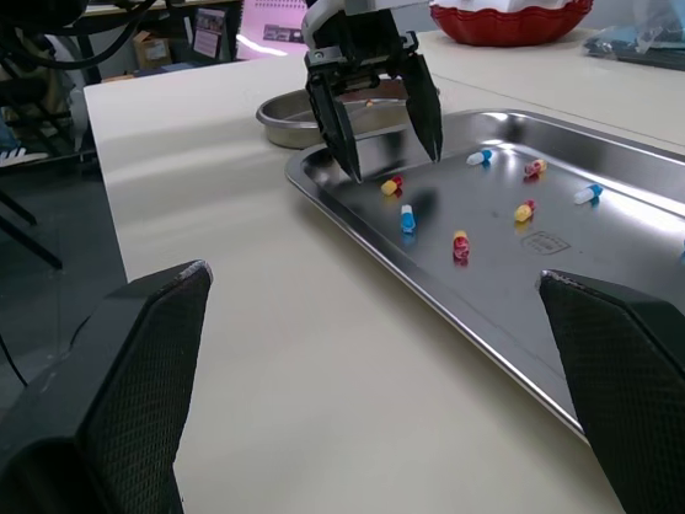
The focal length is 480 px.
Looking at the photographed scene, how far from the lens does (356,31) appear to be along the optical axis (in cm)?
29.3

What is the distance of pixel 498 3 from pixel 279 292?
679 mm

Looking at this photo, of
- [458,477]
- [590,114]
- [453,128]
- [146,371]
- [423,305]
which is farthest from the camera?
[590,114]

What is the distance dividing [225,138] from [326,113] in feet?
0.635

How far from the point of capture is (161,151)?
44.2cm

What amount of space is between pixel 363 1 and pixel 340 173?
0.124 m

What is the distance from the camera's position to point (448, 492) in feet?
0.494

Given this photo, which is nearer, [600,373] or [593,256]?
[600,373]

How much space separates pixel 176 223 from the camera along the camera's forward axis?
322 millimetres

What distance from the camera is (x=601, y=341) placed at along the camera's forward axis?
0.262 ft

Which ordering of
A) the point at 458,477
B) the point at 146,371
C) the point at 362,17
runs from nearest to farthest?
the point at 146,371
the point at 458,477
the point at 362,17

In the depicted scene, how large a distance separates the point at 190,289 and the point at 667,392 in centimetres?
7.7

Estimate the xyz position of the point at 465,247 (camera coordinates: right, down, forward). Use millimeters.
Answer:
(67, -5, 263)

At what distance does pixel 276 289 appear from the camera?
0.249m

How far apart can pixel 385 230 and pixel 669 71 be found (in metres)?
0.509

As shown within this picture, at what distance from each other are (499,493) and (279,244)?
0.182 m

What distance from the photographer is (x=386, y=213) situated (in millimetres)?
309

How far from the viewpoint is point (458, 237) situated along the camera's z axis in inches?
10.78

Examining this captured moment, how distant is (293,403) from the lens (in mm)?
185

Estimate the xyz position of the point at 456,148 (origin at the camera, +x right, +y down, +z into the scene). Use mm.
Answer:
(90, -86, 376)

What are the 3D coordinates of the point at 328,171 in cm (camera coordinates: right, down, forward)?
(-1.0, -6.0, 33.6)

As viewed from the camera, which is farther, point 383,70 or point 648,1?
point 648,1

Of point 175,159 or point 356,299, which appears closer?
point 356,299
